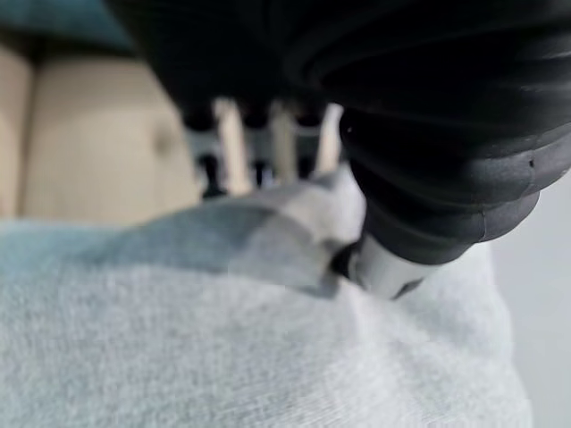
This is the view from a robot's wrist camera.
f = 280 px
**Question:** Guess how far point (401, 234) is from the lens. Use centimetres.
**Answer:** 6.7 centimetres

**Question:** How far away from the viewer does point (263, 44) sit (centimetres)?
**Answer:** 7.5 centimetres

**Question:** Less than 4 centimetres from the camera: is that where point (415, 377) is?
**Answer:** no

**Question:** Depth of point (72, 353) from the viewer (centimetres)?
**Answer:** 7.6 centimetres

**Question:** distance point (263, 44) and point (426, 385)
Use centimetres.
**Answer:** 11.6 centimetres

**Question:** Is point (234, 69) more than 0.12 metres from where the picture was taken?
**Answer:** no

